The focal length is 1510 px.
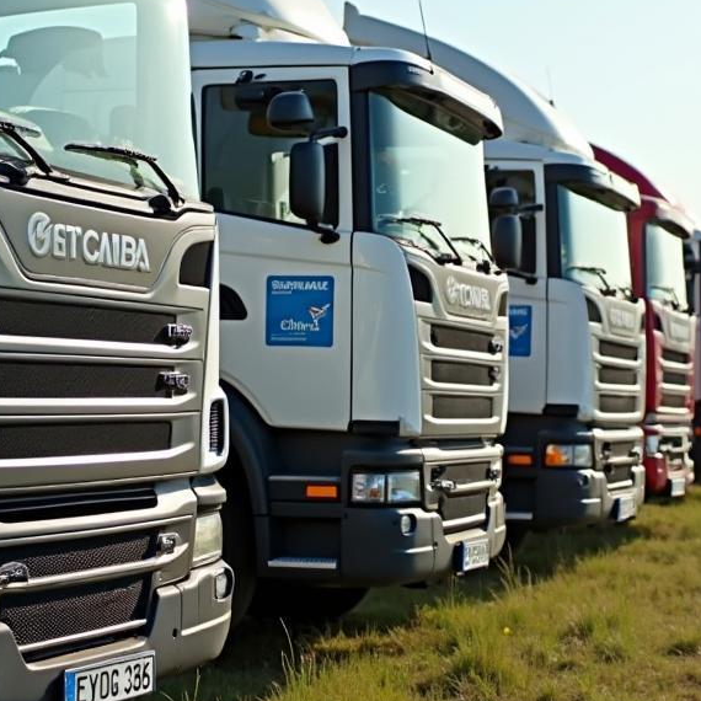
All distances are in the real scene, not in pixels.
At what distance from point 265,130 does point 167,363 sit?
238cm

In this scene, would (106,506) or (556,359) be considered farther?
(556,359)

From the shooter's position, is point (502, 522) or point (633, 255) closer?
point (502, 522)

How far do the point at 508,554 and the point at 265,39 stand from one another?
15.3ft

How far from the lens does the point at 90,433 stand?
4847 millimetres

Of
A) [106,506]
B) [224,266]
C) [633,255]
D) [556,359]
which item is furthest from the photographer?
[633,255]

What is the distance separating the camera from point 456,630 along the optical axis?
26.2 feet

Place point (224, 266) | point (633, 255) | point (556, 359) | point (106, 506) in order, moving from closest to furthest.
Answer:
1. point (106, 506)
2. point (224, 266)
3. point (556, 359)
4. point (633, 255)

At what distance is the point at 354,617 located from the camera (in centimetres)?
864

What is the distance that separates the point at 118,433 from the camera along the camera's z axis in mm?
4971

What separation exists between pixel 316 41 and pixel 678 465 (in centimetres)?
625

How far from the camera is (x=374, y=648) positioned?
25.6 feet

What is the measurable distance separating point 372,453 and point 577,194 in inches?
164

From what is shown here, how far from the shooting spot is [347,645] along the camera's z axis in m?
7.86

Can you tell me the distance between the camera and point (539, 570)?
1077 cm

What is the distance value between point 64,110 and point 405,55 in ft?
9.07

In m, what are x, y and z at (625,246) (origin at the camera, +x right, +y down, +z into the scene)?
(2.09, -0.79, 11.43)

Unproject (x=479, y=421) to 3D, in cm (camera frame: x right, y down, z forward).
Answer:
(67, 37, 787)

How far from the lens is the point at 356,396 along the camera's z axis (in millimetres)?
7104

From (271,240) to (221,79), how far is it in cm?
87

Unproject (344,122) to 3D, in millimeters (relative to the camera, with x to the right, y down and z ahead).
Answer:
(-27, -1100, 7248)

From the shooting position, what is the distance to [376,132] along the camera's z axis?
7279mm

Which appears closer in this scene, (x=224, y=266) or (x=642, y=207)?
(x=224, y=266)
